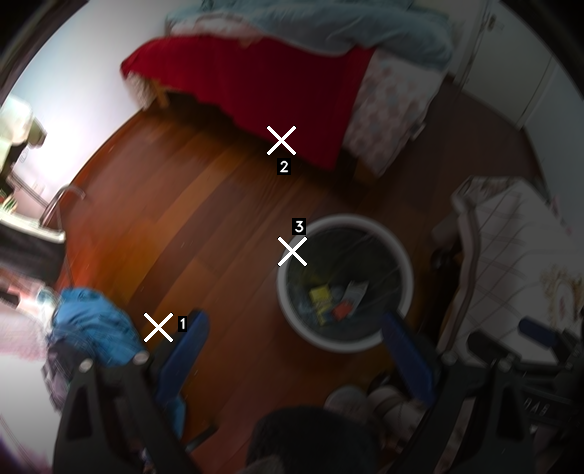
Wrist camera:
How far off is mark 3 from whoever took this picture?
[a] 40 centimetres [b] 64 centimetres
a
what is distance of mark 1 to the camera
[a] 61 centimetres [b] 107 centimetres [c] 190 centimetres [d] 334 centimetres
a
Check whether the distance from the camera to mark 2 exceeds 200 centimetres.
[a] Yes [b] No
b
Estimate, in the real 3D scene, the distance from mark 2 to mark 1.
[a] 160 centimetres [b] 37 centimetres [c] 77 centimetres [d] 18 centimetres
c
